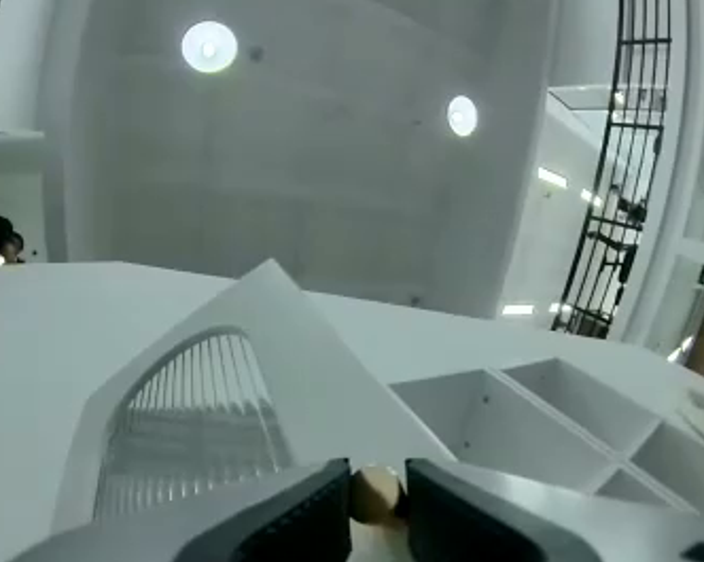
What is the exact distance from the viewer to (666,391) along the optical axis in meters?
1.146

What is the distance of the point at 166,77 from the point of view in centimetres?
325.6

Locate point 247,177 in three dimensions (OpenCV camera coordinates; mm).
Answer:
(-1409, -1396, 4137)

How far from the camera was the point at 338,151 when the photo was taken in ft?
14.403

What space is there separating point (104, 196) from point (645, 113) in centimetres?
744.8

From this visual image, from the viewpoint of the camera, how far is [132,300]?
128.1 cm

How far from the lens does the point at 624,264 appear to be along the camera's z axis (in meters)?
3.805

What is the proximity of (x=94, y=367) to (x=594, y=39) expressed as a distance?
653.1 centimetres

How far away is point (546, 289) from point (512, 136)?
3.071 metres

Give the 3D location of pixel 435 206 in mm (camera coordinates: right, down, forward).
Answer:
(1358, -1230, 5072)

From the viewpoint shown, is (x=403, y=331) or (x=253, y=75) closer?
(x=403, y=331)

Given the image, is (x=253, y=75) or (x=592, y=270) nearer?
(x=253, y=75)

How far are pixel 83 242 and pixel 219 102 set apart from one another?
2296 millimetres

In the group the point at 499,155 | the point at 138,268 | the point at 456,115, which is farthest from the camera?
the point at 499,155

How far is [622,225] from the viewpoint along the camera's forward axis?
3.677 m

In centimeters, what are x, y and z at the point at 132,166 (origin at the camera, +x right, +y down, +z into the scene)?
(-269.7, -142.6, 346.8)

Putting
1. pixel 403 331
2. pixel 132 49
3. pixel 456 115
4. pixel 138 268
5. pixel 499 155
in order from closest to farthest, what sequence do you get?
pixel 403 331 → pixel 138 268 → pixel 132 49 → pixel 456 115 → pixel 499 155

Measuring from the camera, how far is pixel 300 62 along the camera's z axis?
3772mm

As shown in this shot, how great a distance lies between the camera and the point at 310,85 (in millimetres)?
3939

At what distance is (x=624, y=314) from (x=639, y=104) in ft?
10.283

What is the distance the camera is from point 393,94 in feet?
14.025

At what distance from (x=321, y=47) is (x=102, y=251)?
380.5 centimetres
